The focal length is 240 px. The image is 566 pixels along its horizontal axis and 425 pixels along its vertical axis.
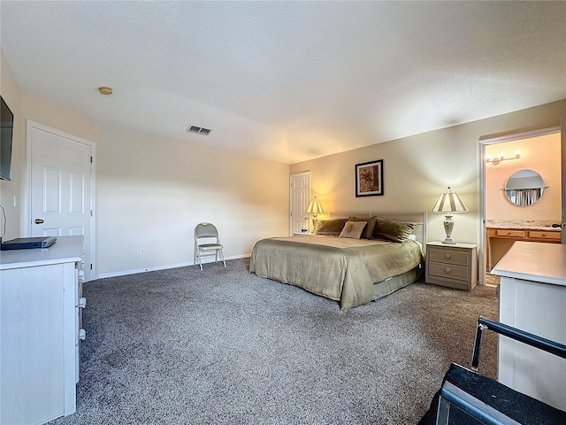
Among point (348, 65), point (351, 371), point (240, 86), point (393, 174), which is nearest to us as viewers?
point (351, 371)

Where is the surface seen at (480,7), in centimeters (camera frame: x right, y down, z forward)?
(152, -157, 185)

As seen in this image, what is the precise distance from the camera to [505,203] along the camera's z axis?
4398 millimetres

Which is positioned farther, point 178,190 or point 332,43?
point 178,190

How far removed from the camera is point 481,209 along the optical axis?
11.2 feet

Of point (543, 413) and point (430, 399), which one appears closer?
point (543, 413)

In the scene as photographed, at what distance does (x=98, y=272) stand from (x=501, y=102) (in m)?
6.10

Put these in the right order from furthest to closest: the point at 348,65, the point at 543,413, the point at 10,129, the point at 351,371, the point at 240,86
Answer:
the point at 240,86, the point at 348,65, the point at 10,129, the point at 351,371, the point at 543,413

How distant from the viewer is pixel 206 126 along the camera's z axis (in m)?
4.24

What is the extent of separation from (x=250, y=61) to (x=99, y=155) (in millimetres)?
2874

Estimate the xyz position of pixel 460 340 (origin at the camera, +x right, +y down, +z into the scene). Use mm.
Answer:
(1403, 1011, 1906)

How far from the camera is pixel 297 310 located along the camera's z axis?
8.30 ft

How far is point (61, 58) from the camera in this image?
242 cm

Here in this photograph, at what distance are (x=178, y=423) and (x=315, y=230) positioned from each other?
399cm

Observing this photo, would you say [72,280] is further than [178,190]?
No

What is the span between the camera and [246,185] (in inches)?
219

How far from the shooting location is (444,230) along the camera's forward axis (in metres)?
3.75

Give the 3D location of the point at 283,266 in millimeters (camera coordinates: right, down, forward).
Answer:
(6, 752, 3387)

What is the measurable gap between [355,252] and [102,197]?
12.6 feet

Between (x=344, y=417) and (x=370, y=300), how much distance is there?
1.62 meters

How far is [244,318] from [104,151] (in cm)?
346

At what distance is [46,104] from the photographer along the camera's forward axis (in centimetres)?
302

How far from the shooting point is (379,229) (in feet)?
12.6
